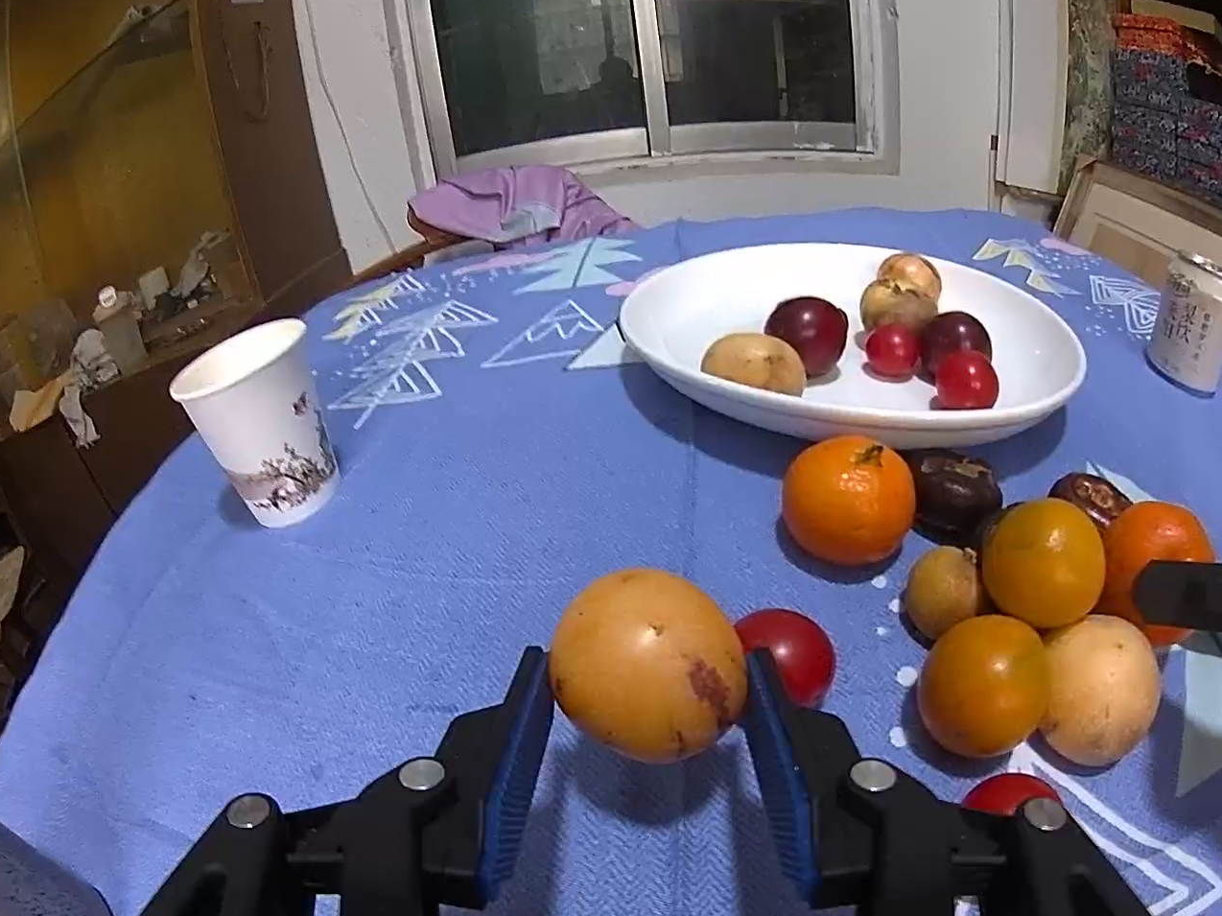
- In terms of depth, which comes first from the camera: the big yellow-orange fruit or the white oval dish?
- In this photo, of the big yellow-orange fruit and the white oval dish, the one closer to the camera is the big yellow-orange fruit.
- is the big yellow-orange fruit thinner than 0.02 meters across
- No
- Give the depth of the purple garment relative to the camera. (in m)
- In camera coordinates, the purple garment has a depth of 0.975 meters.
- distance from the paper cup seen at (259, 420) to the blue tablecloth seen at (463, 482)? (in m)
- Measured point to point, the paper cup and the blue tablecloth are 0.100 meters apart.
